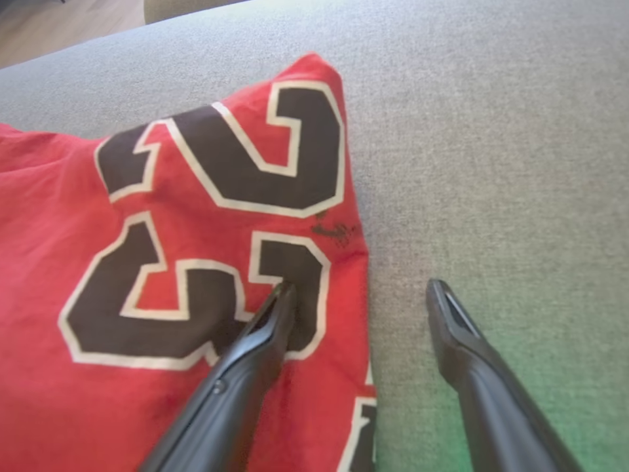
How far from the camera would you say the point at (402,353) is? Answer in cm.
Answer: 11.1 cm
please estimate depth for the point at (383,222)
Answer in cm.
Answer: 13.6 cm
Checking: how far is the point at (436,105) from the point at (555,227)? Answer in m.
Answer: 0.080 m
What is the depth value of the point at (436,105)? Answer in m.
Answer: 0.154 m
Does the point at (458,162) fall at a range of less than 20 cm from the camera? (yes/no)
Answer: Yes
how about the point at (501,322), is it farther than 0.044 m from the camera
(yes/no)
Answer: Yes
